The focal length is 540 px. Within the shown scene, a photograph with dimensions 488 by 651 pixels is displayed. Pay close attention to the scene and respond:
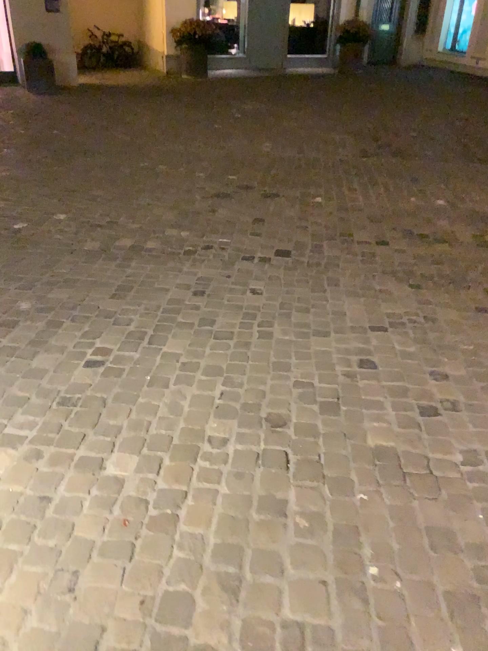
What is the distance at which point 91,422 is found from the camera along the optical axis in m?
2.03

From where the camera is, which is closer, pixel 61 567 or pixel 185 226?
pixel 61 567

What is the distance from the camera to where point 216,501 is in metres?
1.71

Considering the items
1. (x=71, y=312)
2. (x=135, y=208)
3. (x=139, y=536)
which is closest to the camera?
(x=139, y=536)

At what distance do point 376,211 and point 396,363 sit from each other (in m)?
2.20

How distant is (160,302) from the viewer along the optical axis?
292 cm

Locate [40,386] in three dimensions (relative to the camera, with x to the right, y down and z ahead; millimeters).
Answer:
(-826, 278, 2209)

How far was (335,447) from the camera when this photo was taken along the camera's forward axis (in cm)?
195

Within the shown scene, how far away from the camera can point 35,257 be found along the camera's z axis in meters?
3.44

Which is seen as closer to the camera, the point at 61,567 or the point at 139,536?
the point at 61,567

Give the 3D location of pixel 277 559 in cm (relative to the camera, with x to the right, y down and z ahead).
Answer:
(10, 68, 153)

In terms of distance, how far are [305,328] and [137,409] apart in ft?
3.28

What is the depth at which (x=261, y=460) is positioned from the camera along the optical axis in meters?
1.88

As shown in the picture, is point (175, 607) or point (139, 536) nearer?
point (175, 607)

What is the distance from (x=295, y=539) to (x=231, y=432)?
1.68 ft

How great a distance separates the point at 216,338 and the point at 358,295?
0.96 meters

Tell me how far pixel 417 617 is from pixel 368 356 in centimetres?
127

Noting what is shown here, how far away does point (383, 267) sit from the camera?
136 inches

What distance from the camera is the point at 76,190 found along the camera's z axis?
4.59 m

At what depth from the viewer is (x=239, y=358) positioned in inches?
96.7

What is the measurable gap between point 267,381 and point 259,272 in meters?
1.17

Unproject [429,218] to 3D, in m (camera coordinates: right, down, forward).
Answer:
(1.46, -0.78, 4.22)

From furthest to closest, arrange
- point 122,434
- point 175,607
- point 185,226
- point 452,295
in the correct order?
point 185,226
point 452,295
point 122,434
point 175,607
